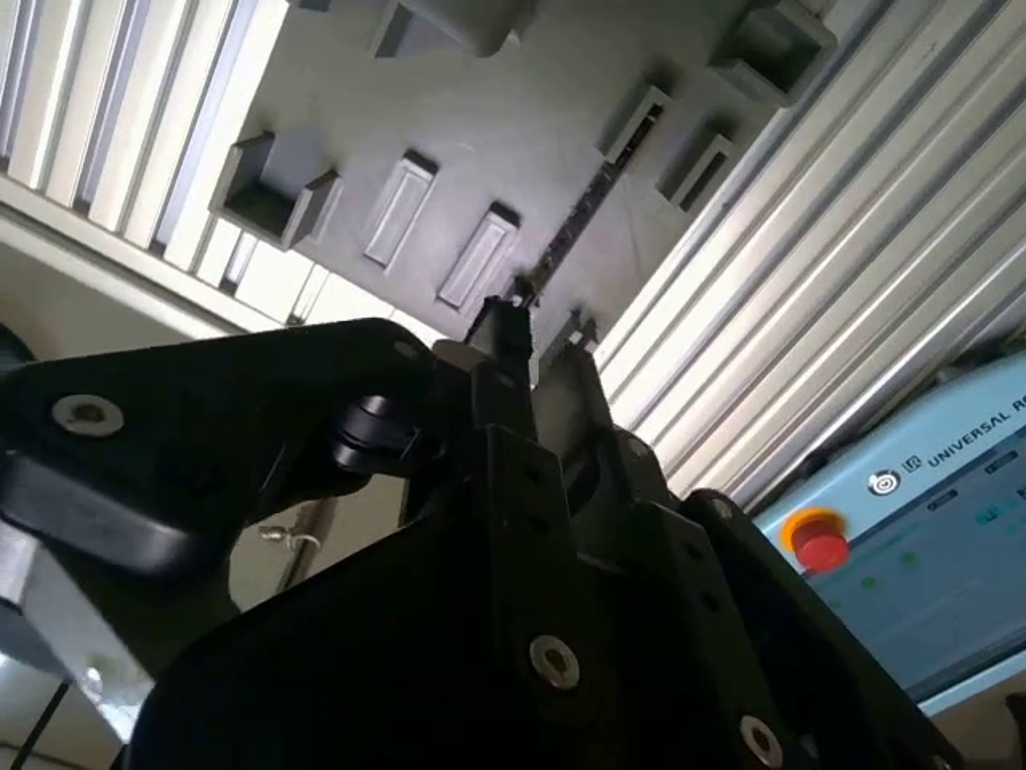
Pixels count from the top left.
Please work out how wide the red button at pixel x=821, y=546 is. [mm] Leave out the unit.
27
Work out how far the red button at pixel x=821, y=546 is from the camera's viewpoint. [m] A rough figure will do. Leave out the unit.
0.35
